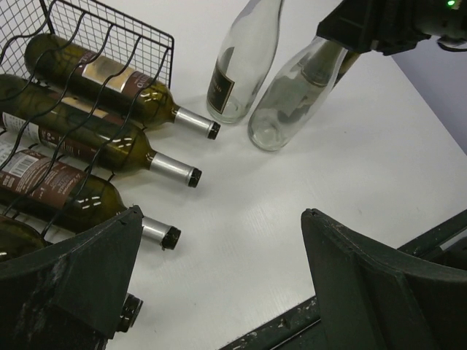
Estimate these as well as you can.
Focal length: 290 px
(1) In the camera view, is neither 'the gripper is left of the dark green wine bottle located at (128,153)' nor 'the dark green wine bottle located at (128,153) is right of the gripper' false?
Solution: no
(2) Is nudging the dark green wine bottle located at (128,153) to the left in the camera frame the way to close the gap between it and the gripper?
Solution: no
